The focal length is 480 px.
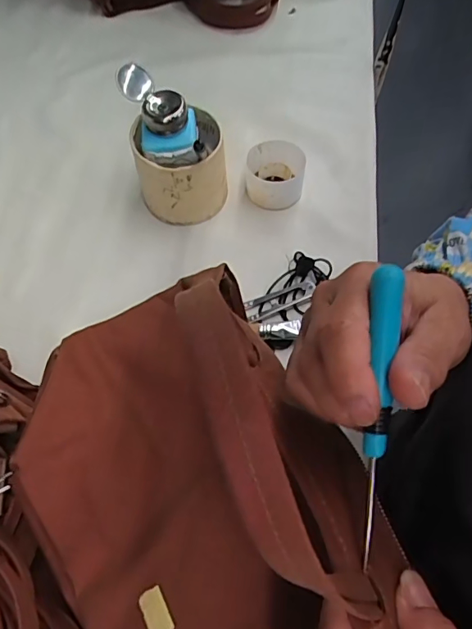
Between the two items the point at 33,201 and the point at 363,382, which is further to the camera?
the point at 33,201

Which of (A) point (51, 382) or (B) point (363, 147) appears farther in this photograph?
(B) point (363, 147)

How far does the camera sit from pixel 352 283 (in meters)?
0.206

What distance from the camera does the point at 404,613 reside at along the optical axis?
18.6 cm

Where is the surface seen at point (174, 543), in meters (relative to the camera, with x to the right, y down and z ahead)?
(-0.038, 0.144, 0.298)

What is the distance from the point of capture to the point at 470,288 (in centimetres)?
24.5

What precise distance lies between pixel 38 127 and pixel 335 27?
40.4 cm

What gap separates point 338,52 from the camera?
2.070 ft

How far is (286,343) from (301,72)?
0.359 m

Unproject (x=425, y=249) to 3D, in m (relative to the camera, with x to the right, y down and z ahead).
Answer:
(0.111, -0.038, 0.278)

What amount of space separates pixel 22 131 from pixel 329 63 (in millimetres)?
383

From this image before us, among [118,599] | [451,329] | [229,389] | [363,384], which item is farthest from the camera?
[118,599]

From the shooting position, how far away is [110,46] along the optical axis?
62.8 cm

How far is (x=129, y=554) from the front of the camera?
0.981 ft

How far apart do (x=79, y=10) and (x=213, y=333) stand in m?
0.675

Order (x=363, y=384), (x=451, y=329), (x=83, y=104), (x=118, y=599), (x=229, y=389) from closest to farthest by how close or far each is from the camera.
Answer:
(x=229, y=389), (x=363, y=384), (x=451, y=329), (x=118, y=599), (x=83, y=104)

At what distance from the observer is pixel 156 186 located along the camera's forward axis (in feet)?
1.456

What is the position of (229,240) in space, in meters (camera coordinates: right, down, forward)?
(-0.007, -0.075, 0.478)

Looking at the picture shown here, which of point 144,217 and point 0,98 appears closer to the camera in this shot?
point 144,217

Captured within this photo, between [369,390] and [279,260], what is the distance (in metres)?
0.290

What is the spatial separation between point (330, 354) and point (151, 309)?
0.208 meters

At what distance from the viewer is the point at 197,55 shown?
23.67 inches

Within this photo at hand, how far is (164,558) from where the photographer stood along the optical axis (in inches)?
11.64
